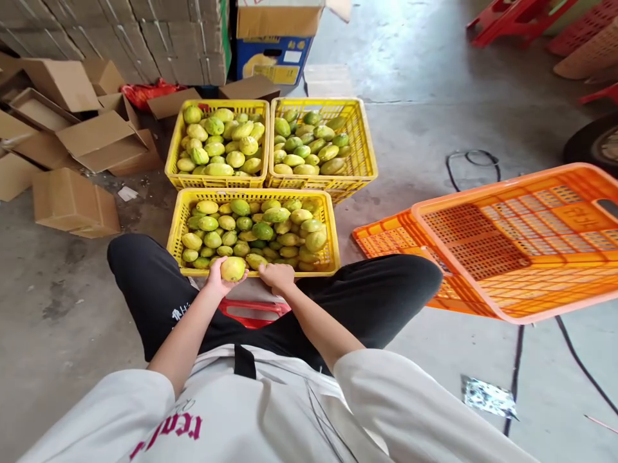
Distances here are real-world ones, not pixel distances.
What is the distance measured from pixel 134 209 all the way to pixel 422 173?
136.4 centimetres

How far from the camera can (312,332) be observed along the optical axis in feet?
1.198

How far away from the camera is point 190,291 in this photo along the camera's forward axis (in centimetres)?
36.4

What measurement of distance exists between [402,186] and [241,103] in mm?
853

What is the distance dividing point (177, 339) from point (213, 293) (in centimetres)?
11.8

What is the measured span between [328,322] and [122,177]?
108.7 centimetres

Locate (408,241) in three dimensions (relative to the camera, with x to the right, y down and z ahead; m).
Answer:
(0.275, 0.043, 0.781)

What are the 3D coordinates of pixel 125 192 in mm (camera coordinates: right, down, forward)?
(-827, -246, 700)

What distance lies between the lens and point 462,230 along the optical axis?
1158 millimetres

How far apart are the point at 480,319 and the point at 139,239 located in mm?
1234

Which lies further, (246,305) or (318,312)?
(246,305)

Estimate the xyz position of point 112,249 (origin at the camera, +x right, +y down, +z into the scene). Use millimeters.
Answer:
(-379, 51, 290)

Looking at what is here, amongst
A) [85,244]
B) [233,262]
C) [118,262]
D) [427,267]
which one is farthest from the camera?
[85,244]

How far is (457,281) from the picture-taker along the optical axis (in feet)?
2.330

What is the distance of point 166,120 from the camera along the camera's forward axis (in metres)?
0.819

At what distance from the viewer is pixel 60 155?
570mm

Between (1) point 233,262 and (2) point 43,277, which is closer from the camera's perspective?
(1) point 233,262

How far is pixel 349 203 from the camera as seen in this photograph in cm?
101.3

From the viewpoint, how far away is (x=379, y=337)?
41.4 centimetres

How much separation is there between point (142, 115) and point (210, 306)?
130.8 cm

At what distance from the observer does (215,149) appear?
0.638 meters

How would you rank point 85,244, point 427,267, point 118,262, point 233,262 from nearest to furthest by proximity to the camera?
point 118,262
point 233,262
point 427,267
point 85,244
